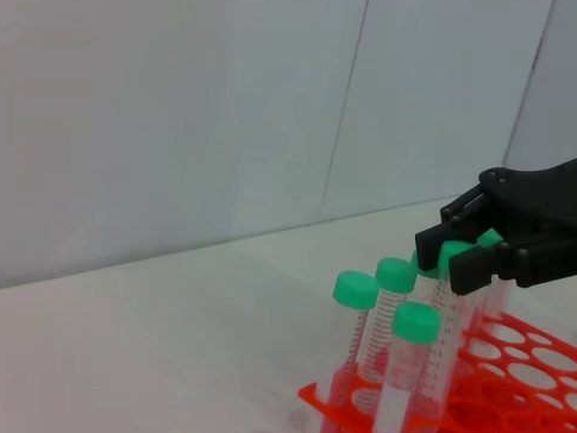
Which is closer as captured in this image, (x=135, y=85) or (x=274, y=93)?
(x=135, y=85)

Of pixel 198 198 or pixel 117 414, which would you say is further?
pixel 198 198

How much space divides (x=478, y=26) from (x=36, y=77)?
53.8 centimetres

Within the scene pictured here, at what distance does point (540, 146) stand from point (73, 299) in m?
0.697

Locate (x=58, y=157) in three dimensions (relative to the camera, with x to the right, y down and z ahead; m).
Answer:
(-0.161, -0.042, 0.517)

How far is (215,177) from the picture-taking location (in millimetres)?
631

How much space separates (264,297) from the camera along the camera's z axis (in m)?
0.580

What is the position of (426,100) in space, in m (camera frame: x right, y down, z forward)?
(0.157, -0.133, 0.820)

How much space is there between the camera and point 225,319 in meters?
0.535

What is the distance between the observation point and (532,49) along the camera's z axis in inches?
37.43

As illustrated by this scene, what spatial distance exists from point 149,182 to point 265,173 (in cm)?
13.0

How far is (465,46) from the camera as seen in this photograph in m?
0.833

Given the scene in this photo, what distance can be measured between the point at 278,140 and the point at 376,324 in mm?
323

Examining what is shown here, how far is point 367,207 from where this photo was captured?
82.0 centimetres

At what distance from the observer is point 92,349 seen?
1.531ft

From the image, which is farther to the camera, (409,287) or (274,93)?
(274,93)

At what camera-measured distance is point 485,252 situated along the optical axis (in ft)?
1.147

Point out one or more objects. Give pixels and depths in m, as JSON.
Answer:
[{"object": "cap", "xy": [451, 251], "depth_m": 0.371}]
